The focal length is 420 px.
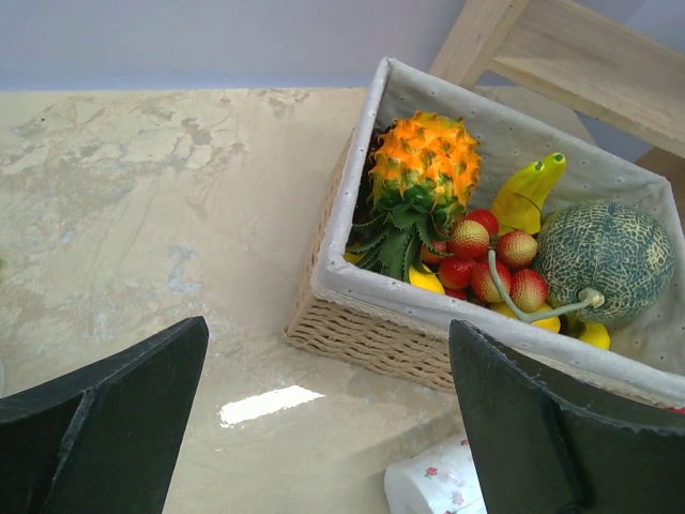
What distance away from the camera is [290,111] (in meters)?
0.59

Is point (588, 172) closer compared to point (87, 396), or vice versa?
point (87, 396)

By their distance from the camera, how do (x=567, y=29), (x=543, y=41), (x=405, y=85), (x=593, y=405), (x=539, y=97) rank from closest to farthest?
(x=593, y=405) → (x=405, y=85) → (x=543, y=41) → (x=567, y=29) → (x=539, y=97)

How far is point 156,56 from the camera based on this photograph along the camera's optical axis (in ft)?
1.70

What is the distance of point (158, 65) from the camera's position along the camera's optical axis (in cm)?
52.9

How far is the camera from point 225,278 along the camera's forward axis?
452 mm

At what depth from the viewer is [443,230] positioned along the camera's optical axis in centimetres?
37.3

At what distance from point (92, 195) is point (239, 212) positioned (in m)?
0.16

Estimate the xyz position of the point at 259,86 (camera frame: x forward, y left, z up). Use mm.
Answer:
(599, 130, 251)

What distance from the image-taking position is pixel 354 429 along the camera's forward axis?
41.9 centimetres

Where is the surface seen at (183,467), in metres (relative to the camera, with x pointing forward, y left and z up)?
(0.363, 0.146, -0.182)

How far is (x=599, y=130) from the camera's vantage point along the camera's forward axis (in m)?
0.78

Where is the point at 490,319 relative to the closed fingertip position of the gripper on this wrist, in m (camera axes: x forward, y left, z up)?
(0.159, -0.112, -0.019)

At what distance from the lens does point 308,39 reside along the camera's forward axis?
56.8 centimetres

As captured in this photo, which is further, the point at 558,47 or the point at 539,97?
the point at 539,97

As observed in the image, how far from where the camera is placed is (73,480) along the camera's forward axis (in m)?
0.07

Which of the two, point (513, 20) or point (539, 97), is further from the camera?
point (539, 97)

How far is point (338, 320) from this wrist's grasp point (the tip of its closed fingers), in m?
0.22

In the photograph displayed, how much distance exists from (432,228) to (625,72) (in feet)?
1.08

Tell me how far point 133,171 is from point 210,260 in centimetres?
14.3

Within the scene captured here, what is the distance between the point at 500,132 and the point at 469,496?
35.2 cm

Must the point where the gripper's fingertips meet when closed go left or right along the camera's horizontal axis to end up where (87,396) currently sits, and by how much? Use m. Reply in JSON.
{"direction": "left", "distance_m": 0.043}

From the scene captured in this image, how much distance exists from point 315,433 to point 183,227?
10.33 inches

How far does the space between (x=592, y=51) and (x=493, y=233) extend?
24.2cm

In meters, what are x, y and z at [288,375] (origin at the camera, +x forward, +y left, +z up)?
(0.424, 0.062, -0.117)

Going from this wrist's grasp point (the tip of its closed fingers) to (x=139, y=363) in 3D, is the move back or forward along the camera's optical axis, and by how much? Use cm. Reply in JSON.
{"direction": "back", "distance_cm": 4.9}

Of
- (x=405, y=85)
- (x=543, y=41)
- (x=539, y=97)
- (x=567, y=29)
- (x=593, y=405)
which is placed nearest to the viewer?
(x=593, y=405)
